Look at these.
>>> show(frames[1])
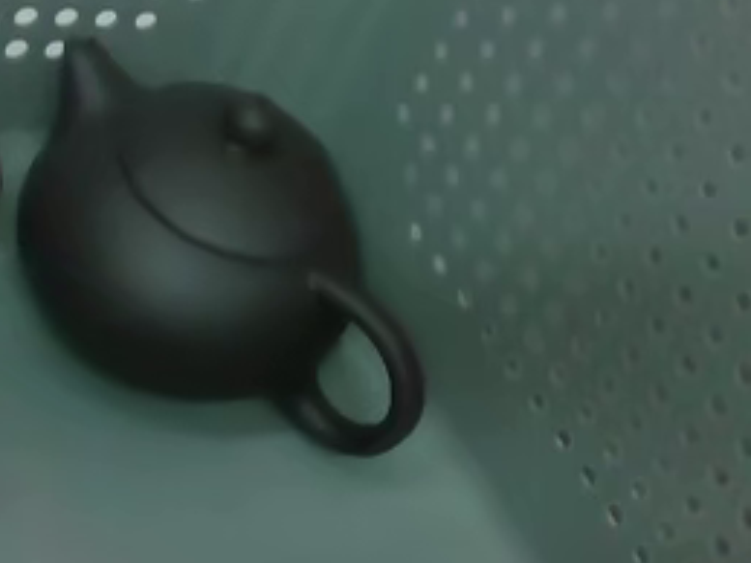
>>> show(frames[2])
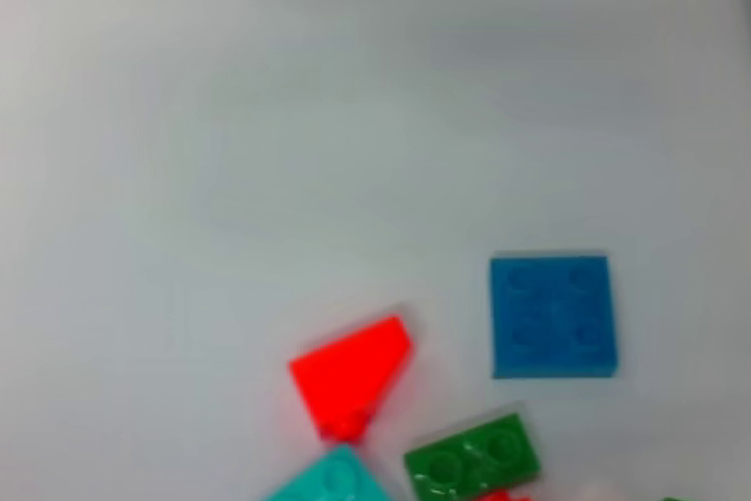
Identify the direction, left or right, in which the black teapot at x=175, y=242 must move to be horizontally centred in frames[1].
right
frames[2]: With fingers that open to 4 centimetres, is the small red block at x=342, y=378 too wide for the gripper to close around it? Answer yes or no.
No
